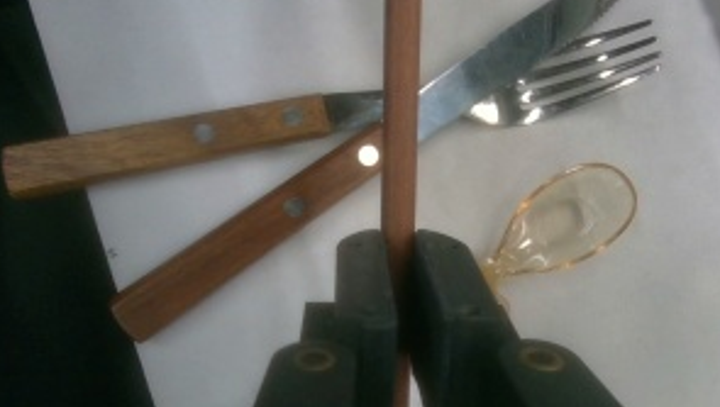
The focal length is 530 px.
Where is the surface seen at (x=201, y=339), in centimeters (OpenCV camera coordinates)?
(-4.9, 4.3, 16.2)

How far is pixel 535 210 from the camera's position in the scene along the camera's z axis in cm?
17.6

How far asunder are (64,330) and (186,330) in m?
0.04

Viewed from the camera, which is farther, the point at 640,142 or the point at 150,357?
the point at 640,142

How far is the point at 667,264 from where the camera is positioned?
17.8cm

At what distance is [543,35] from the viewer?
0.568 ft

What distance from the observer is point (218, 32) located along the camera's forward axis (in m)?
0.17

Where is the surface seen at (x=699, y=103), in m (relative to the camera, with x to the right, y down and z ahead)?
(0.116, -0.034, 0.186)

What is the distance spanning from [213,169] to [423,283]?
107 mm

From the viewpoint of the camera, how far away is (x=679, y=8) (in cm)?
18.9

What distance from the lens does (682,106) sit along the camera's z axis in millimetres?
185

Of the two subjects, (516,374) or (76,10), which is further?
(76,10)

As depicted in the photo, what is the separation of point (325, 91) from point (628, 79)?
10.3 cm

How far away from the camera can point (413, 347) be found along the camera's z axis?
8.4 cm

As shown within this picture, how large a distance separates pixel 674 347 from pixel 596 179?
2.44 inches

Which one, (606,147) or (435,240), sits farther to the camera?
(606,147)

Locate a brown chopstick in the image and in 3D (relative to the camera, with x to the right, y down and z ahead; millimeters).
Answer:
(401, 91), at (7, -19, 90)

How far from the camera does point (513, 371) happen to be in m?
0.06
